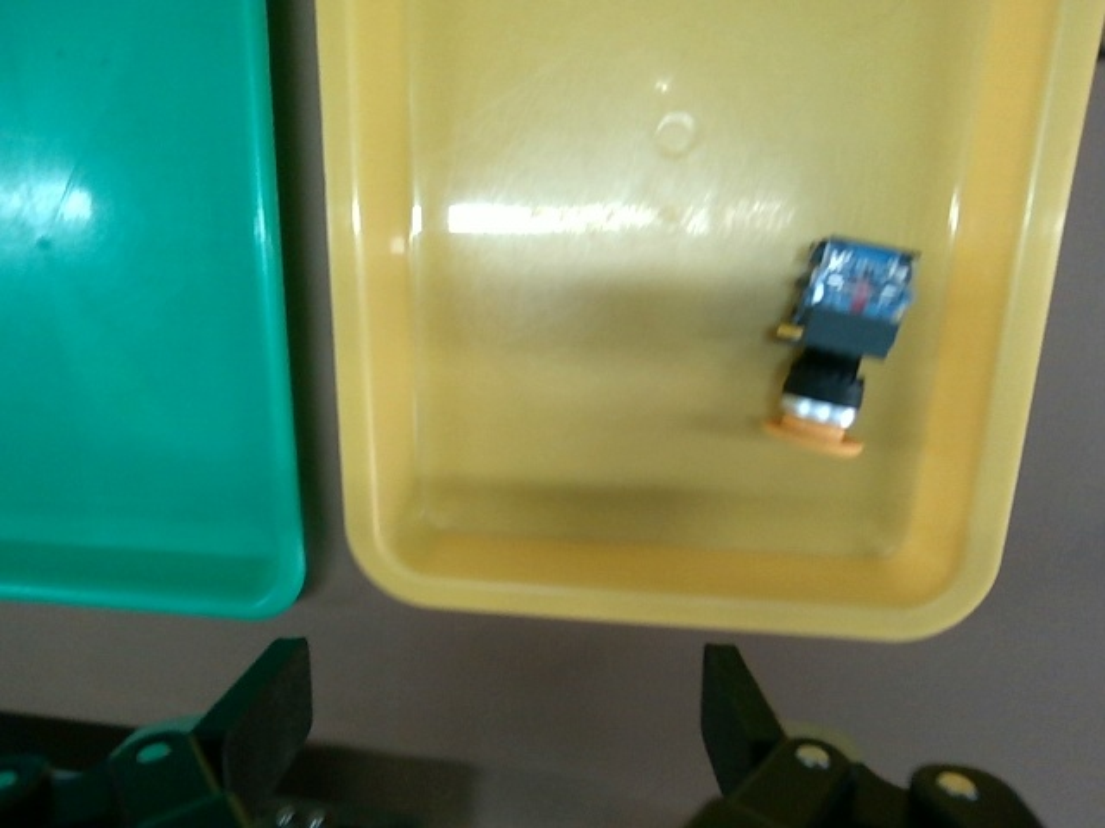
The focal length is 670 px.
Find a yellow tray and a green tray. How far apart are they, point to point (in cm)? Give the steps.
Yellow tray: pixel (580, 190), depth ~ 26.9 cm
Green tray: pixel (151, 492), depth ~ 32.3 cm
Difference across the image ~ 24.4 cm
Depth difference = 32.3 - 26.9 = 5.4 cm
Straight-line distance = sqrt(difference across the image**2 + depth difference**2) = sqrt(24.4**2 + 5.4**2) = 25.0 cm
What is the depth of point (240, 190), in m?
0.285
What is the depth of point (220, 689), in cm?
34.6
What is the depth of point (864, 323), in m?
0.242
